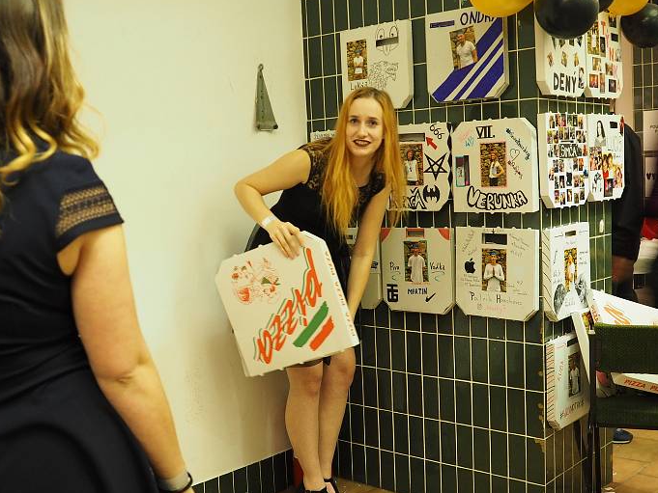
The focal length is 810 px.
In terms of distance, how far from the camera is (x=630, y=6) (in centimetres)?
309

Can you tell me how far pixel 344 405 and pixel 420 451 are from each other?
1.24ft

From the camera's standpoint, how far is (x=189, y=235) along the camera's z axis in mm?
3075

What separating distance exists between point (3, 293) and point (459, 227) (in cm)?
215

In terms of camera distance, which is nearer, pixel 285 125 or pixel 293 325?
pixel 293 325

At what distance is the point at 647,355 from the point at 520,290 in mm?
480

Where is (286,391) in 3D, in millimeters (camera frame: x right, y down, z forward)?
(-183, 625, 3512)

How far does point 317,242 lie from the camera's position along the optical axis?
274cm

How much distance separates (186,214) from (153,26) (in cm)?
69

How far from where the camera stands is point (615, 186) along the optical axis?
3.25m

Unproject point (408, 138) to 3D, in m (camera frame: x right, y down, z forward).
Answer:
(0.31, -0.42, 3.19)

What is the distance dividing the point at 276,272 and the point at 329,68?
107cm

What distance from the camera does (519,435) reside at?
3008 millimetres

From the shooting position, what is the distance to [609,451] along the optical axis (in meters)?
3.41

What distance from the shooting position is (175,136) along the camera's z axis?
9.87 ft

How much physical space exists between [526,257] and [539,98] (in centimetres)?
56

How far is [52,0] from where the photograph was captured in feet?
3.87

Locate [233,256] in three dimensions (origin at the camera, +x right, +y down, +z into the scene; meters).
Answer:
(-0.35, 0.04, 3.00)

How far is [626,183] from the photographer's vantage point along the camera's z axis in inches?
142
